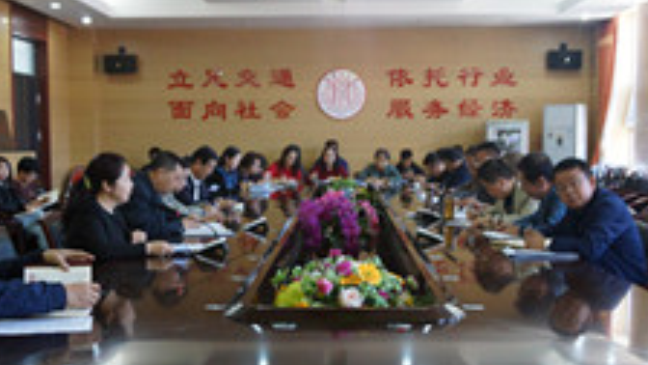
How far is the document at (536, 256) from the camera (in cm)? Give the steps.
Edge pixels: (503, 254), (578, 258)
Physical size ≈ 38.3 cm
Size in pixels = √((578 − 503)² + (258 − 254)²) = 75 px
Focal length ≈ 940 px
Distance from the camera = focal length × physical size ÷ size in pixels = 940 × 38.3 ÷ 75 = 480.0 cm
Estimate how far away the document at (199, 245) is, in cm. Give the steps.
Edge pixels: (172, 250), (225, 244)
Physical size ≈ 28.1 cm
Size in pixels = √((225 − 172)² + (250 − 244)²) = 53 px
Distance from the camera = focal length × physical size ÷ size in pixels = 940 × 28.1 ÷ 53 = 498.4 cm
